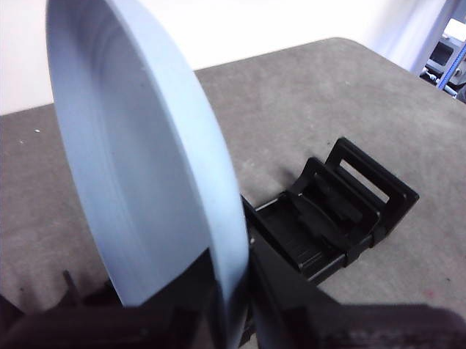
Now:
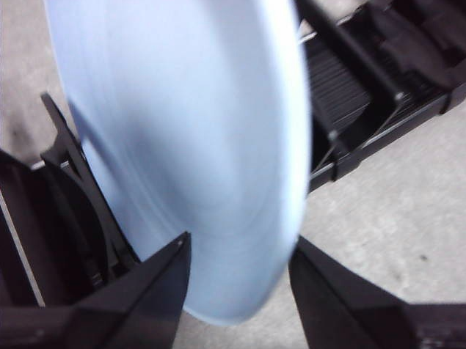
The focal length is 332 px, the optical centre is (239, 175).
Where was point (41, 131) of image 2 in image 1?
[42, 289]
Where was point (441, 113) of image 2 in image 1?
[344, 266]
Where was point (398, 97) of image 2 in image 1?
[299, 266]
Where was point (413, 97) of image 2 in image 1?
[323, 255]
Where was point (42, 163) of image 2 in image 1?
hidden
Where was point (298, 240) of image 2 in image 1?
on the gripper
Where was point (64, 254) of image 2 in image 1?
out of view
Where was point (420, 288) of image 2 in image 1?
out of view
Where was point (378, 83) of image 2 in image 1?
[288, 255]
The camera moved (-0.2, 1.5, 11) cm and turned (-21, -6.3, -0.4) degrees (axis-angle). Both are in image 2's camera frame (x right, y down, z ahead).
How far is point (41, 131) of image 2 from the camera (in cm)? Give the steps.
Same point in image 1: (42, 289)
Lens distortion: small
With the camera's turn undone = (42, 289) rotated by (21, 6.3, 0.4) degrees = (97, 159)
Disparity in x = 97 - 41 = 56 px
Pixels from centre = 97 - 239 = -142 px
Depth = (focal length · move right - pixels from centre · move ahead) / disparity = (332 · (-0.2) - (-142) · 11) / 56 = (-66.4 - (-1562)) / 56 = 1495.6 / 56 = 26.7 cm
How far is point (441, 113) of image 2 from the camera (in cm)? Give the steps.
Same point in image 1: (344, 266)
Lens distortion: small
With the camera's turn undone = (344, 266) rotated by (21, 6.3, 0.4) degrees = (382, 144)
Disparity in x = 382 - 441 = -59 px
Pixels from centre = 382 - 239 = 143 px
Depth = (focal length · move right - pixels from centre · move ahead) / disparity = (332 · (-0.2) - 143 · 11) / (-59) = (-66.4 - 1573) / (-59) = -1639.4 / (-59) = 27.8 cm
